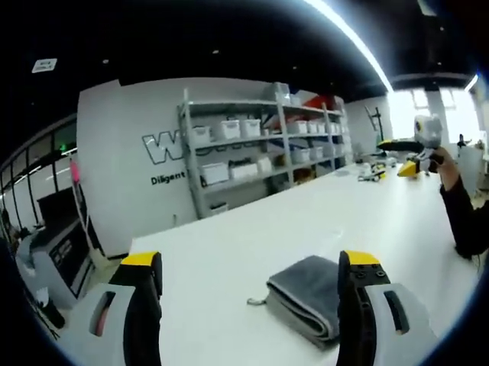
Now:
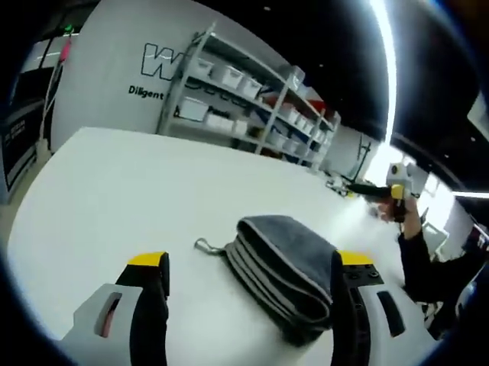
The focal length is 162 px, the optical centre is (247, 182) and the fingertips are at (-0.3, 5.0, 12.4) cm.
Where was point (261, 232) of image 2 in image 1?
[281, 285]
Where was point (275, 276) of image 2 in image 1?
[295, 311]
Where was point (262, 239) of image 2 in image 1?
[281, 291]
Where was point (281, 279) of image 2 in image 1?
[299, 312]
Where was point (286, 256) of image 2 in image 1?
[298, 298]
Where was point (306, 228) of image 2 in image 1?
[324, 262]
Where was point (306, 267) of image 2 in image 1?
[313, 300]
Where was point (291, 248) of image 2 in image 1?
[306, 288]
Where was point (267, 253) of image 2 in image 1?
[288, 298]
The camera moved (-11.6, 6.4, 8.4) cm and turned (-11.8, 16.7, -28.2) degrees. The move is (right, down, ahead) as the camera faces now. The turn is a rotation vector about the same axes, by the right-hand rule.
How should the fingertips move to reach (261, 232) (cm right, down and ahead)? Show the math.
In image 1: (281, 285)
Lens distortion: significant, but it mostly cancels in the depth
Corrected for the turn = (281, 285) rotated by (11.8, -16.7, 28.2) degrees = (193, 238)
Shift in x = 193 - 261 = -68 px
Pixels from centre = 193 - 247 = -54 px
Depth = (focal length * move right - pixels from centre * move ahead) / shift = (162 * (-11.6) - (-54) * 8.4) / (-68) = (-1879.2 - (-453.6)) / (-68) = -1425.6 / (-68) = 21.0 cm
Right of the camera = (x - centre x) * depth / focal length = (261 - 247) * 21.0 / 162 = 1.8 cm
Down from the camera = (y - centre y) * depth / focal length = (232 - 182) * 21.0 / 162 = 6.5 cm
From the fingertips = (right, down, depth) - fingertips = (1.8, 6.5, 21.0) - (-0.3, 5.0, 12.4) = (2.1, 1.5, 8.6) cm
Is that point where the fingertips would close? no
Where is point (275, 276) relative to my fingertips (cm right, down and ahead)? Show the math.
In image 1: (295, 311)
Lens distortion: too large to triangulate
Estimated depth ≈ 15.2 cm
Right of the camera ≈ 3.0 cm
Down from the camera ≈ 10.1 cm
From the fingertips = (right, down, depth) - fingertips = (3.0, 10.1, 15.2) - (-0.3, 5.0, 12.4) = (3.3, 5.1, 2.8) cm
Is that point where the fingertips would close? no
